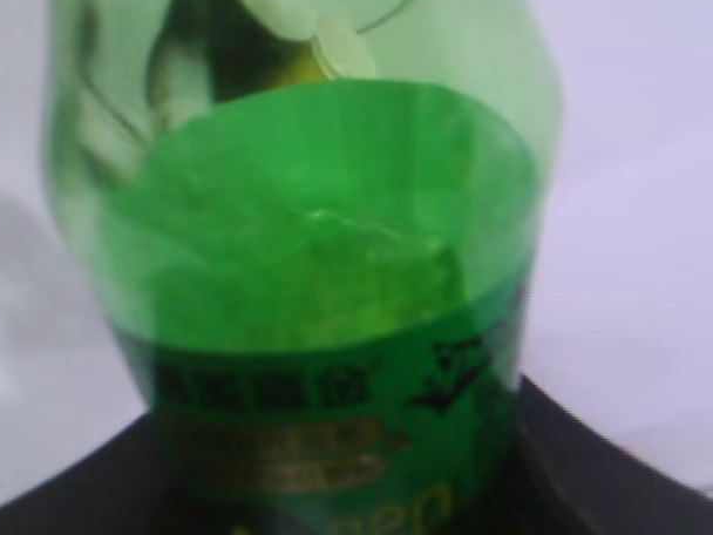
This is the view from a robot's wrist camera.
Question: depth from camera for point (31, 140)
Reply in plain English.
Answer: 30.9 cm, roughly.

Question: depth from camera for point (137, 495)
Reply in plain English.
Answer: 6.7 cm, roughly.

Question: depth from camera for point (130, 502)
Reply in plain English.
Answer: 6.5 cm, roughly.

Question: depth from camera for point (38, 320)
Reply in plain English.
Answer: 28.3 cm, roughly.

Question: depth from camera for point (148, 432)
Reply in plain English.
Answer: 8.2 cm, roughly.

